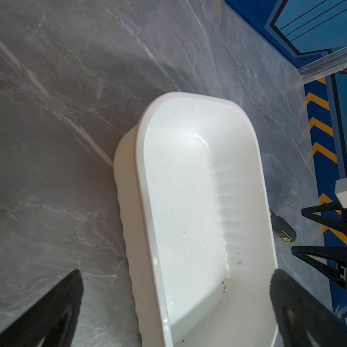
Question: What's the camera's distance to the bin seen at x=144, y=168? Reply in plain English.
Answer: 128 mm.

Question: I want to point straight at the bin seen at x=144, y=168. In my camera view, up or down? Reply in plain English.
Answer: The gripper should go up.

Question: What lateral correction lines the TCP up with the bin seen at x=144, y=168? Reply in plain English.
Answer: 23 mm to the left, roughly.

